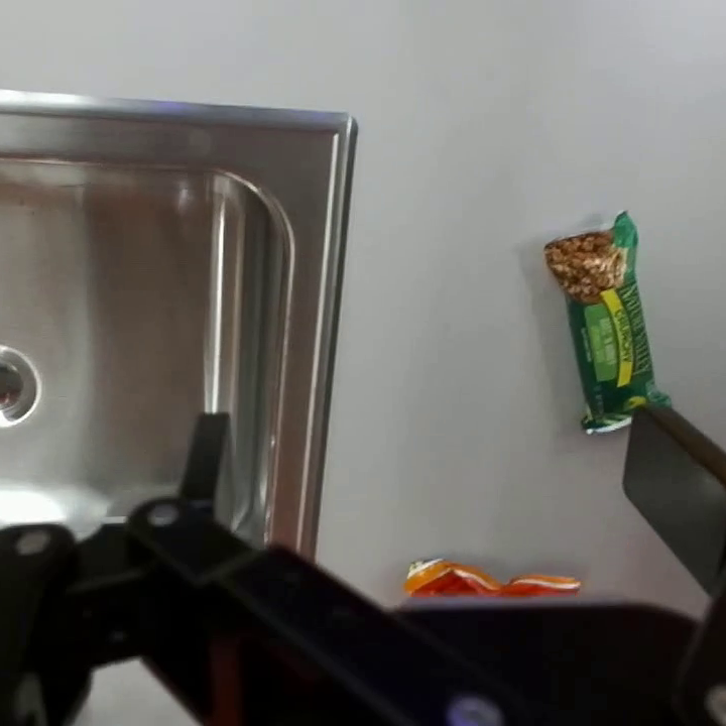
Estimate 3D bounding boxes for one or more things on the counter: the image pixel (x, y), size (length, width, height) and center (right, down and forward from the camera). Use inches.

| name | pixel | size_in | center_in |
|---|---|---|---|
| green granola bar | [595, 269] | [5.1, 2.0, 1.1] | [5.9, -0.8, 18.6] |

